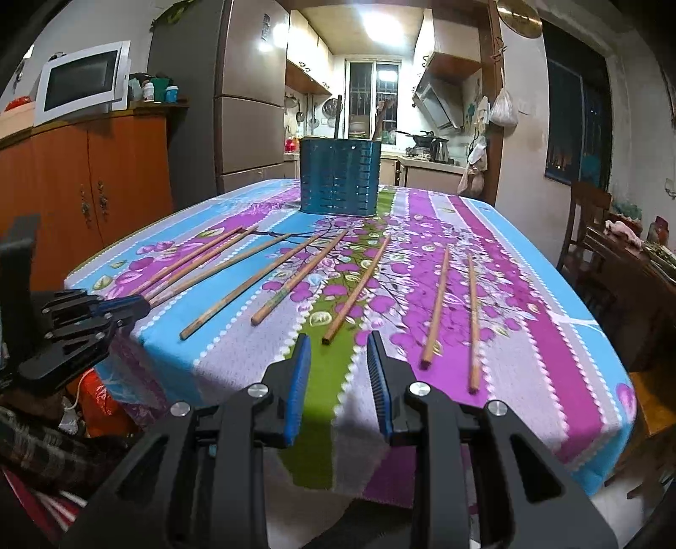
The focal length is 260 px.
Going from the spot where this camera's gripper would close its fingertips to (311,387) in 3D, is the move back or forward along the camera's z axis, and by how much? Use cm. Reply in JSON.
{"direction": "forward", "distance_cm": 2.1}

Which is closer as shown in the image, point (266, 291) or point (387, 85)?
point (266, 291)

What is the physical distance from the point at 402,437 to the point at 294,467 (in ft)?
0.527

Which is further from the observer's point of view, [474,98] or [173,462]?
[474,98]

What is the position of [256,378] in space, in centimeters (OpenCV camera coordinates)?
(-5.3, 6.4, 15.2)

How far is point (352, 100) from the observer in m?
3.094

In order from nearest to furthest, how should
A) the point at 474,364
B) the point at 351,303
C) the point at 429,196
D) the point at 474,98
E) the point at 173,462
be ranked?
the point at 173,462, the point at 474,364, the point at 351,303, the point at 429,196, the point at 474,98

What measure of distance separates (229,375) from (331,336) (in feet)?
0.259

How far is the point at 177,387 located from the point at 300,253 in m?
0.210

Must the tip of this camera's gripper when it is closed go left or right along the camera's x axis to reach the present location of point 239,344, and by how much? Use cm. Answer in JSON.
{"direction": "left", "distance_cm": 7.6}

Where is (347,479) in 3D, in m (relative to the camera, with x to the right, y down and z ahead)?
(0.006, 0.155, 0.157)

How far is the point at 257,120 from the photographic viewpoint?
1.053 metres

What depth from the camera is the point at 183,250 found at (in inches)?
12.97

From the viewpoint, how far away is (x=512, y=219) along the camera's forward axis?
1392 mm

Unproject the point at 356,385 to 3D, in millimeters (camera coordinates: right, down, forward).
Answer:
(11, 66, 152)

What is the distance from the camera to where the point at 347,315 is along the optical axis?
21.5cm

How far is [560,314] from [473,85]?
2211 millimetres

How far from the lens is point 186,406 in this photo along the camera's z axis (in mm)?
61

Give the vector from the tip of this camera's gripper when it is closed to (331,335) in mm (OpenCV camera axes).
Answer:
(-7, 5, 58)

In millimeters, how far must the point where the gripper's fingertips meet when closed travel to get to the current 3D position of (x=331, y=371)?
41

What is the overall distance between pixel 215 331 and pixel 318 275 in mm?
123

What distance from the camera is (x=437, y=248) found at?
349 mm

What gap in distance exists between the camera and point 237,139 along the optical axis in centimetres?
97.0

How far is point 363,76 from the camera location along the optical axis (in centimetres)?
288.4

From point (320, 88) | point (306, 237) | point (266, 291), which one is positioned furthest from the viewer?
point (320, 88)

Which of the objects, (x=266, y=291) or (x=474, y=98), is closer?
(x=266, y=291)
